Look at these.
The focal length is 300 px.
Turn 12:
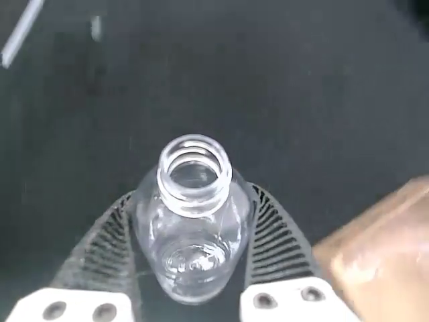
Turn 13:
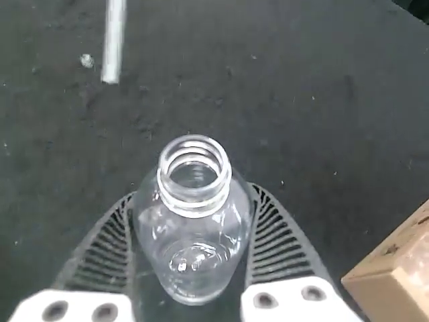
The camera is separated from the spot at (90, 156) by 21.6 cm.
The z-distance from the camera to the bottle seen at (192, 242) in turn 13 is 11.2 cm.
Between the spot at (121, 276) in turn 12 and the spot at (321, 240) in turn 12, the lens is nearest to the spot at (121, 276) in turn 12.
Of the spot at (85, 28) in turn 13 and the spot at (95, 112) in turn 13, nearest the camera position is the spot at (95, 112) in turn 13.
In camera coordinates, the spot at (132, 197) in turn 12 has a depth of 12.5 cm.
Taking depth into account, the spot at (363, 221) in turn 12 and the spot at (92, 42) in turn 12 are 28.5 cm apart.
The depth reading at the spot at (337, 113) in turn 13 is 26.4 cm.
